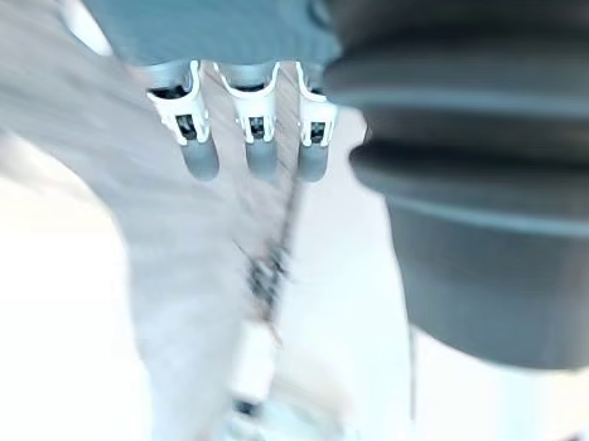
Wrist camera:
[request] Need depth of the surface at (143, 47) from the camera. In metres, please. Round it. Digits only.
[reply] 0.09
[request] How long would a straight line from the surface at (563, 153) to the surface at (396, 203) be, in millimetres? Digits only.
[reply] 26
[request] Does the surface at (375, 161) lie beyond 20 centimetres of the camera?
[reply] no
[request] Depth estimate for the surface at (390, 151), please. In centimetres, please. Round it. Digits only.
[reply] 7
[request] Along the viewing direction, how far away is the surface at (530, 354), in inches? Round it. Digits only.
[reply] 3
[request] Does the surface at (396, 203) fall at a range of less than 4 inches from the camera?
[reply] yes
